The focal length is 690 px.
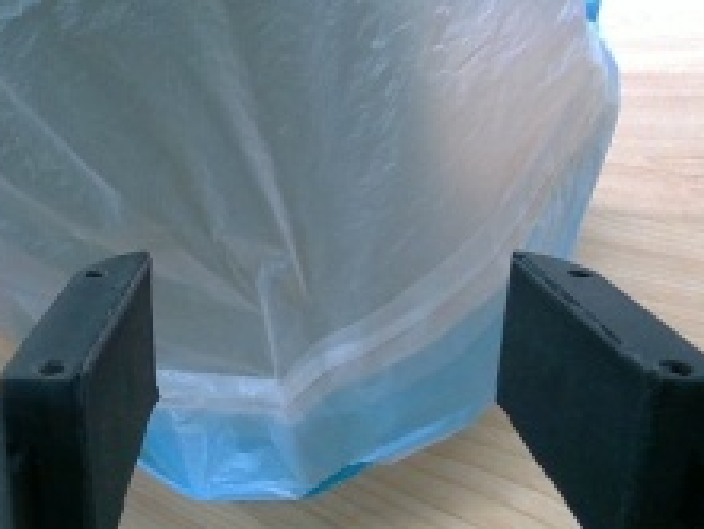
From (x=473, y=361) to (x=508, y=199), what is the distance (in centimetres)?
4.3

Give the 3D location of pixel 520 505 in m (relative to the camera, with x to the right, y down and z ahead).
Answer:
(0.047, 0.068, 0.202)

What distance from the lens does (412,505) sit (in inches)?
8.29

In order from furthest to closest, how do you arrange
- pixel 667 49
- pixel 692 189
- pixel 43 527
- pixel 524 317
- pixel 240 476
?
pixel 667 49 → pixel 692 189 → pixel 240 476 → pixel 524 317 → pixel 43 527

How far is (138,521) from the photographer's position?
229 millimetres

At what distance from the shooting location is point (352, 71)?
0.527ft

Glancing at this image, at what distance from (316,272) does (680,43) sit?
346 millimetres

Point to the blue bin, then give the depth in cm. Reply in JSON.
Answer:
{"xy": [358, 434], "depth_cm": 17.9}

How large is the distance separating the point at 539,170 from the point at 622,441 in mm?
119

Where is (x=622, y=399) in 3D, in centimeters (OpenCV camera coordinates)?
(2.9, 1.5, 7.9)

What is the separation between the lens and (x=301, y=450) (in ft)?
0.584

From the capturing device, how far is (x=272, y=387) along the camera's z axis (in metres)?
0.179

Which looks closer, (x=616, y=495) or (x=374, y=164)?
(x=616, y=495)

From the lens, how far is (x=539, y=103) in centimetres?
18.4

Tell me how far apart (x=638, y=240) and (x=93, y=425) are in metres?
0.255

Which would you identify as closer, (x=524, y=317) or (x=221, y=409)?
(x=524, y=317)

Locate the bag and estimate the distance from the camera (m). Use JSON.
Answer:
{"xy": [234, 122], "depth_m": 0.159}

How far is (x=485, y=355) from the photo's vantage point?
187 millimetres

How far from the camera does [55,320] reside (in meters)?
0.081
